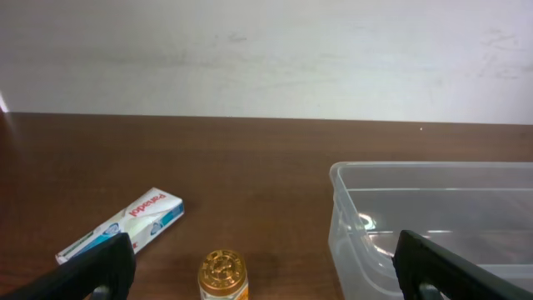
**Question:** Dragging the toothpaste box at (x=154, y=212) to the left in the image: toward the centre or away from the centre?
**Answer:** away from the centre

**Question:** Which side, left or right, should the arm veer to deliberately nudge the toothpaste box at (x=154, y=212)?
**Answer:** left

